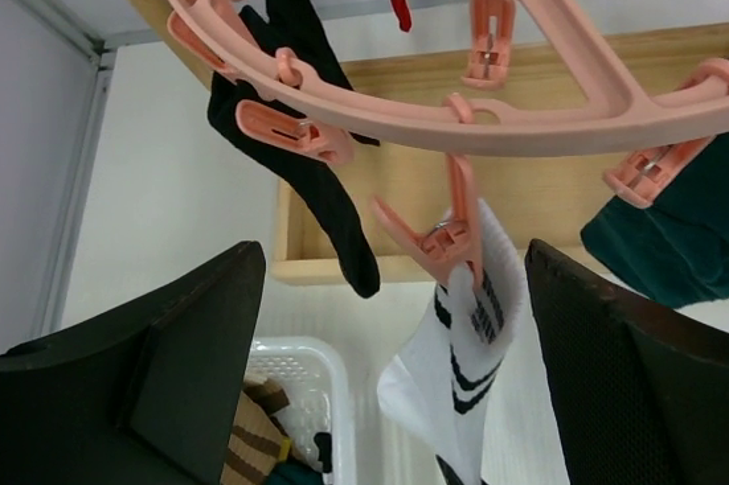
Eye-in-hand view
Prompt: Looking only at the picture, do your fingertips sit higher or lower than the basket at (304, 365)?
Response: higher

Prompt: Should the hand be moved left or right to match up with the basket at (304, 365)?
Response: left

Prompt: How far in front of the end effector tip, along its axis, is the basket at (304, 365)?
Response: roughly 0.084 m

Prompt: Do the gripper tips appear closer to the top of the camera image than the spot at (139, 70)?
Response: no

